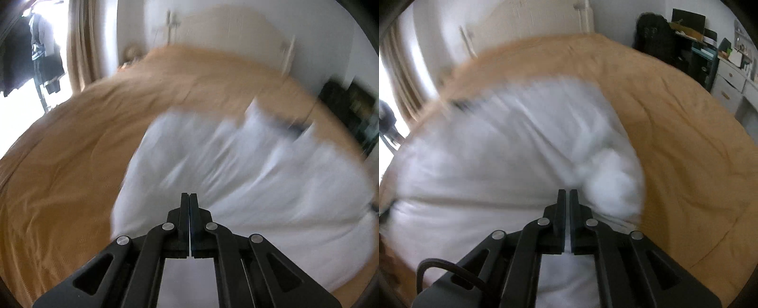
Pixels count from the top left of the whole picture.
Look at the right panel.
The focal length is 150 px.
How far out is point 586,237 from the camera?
0.067 m

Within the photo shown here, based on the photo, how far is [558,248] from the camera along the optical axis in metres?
0.061

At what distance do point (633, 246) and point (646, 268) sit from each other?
15mm

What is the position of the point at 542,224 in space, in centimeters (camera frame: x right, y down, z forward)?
(-1.4, 3.5, 7.1)

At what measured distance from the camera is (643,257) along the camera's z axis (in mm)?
46

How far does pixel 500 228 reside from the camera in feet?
0.363

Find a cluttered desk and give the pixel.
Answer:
(729,66)

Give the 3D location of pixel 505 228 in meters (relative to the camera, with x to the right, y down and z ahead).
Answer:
(-0.056, 0.063, 0.110)

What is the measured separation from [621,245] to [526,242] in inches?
1.80

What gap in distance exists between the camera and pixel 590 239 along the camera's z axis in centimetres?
6.5

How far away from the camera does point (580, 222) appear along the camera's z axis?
0.076 m

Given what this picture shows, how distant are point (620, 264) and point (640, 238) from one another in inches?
0.87

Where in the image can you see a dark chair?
(653, 35)

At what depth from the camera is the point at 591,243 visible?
62 mm

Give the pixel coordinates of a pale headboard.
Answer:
(533, 21)

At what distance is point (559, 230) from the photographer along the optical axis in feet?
0.229

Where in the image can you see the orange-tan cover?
[687, 141]
